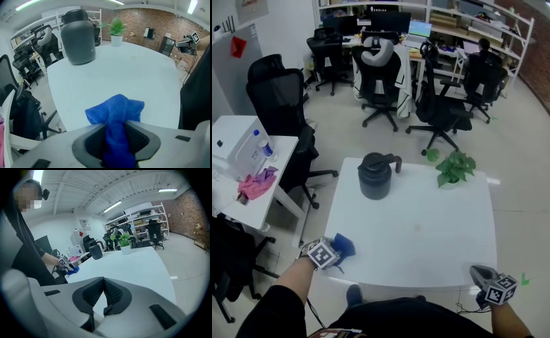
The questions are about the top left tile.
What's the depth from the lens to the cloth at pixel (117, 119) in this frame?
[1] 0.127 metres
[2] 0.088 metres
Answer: [2] 0.088 metres
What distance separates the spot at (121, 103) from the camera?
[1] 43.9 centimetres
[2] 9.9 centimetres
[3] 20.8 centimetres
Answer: [2] 9.9 centimetres
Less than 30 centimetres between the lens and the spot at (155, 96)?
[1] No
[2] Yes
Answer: [2] Yes
